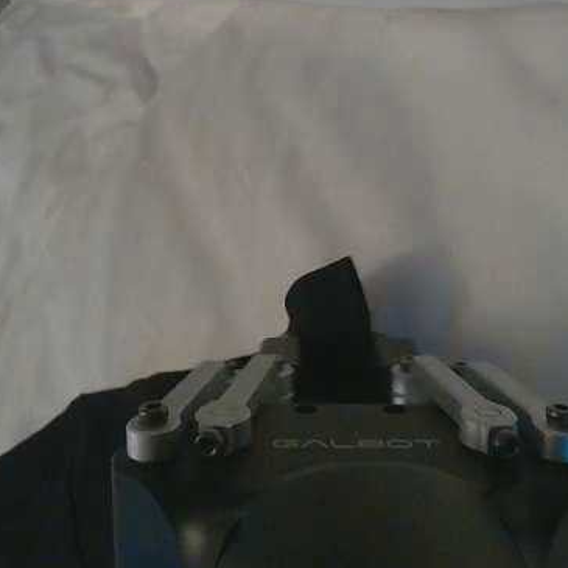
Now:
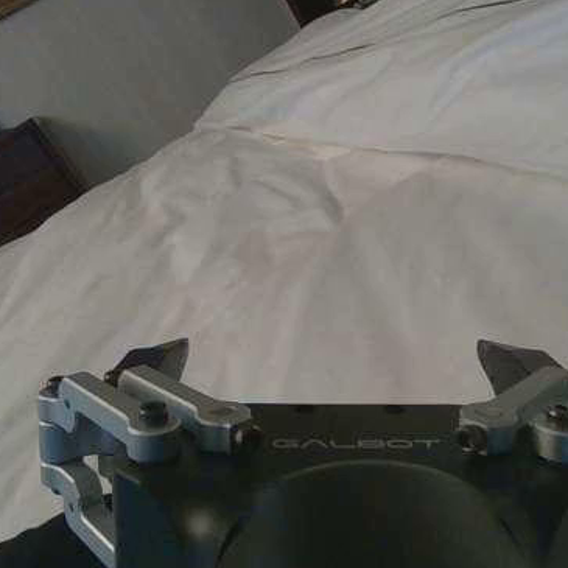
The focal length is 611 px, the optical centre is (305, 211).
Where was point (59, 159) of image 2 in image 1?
out of view
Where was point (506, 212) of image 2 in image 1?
[314, 64]
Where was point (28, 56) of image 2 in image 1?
out of view
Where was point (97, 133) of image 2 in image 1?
out of view
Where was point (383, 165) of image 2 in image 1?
[194, 16]
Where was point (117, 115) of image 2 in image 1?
out of view
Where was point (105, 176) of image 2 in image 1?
out of view
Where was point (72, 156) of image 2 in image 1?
out of view
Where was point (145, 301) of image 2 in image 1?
out of view
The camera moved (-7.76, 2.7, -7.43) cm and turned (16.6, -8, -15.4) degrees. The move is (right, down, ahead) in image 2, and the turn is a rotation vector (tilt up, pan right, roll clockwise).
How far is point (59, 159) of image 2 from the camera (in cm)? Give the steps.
Same point in image 1: out of view, so can't triangulate
Depth by eye: about 283.9 cm
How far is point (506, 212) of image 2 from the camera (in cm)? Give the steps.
Same point in image 1: (314, 64)
Lens distortion: small
Without the rotation = (314, 64) rotated by (-16.6, 8, 15.4) degrees = (413, 260)
Disparity in x = 413 - 506 = -93 px
Pixels from centre = 413 - 305 = 108 px
Depth = (focal length * move right - pixels from centre * move ahead) / disparity = (611 * (-7.76) - 108 * (-7.43)) / (-93) = (-4741.36 - (-802.44)) / (-93) = -3938.92 / (-93) = 42.4 cm
